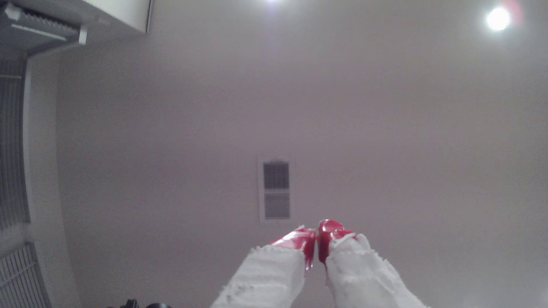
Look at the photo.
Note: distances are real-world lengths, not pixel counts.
[request] What's the as-the-crow-flies distance from point (405, 178) to point (411, 282)? A rough figure will do.
[reply] 0.35 m
[request] Let me check the distance from point (419, 174) to point (415, 206). A rough figure will do.
[reply] 0.10 m
[request] distance from camera to point (419, 174)? A rough figure will do.
[reply] 1.00 m
[request] Need depth of point (79, 66) from the camera. A rough figure will do.
[reply] 0.96 m
[request] What's the depth to point (415, 206)? A rough figure will do.
[reply] 1.01 m
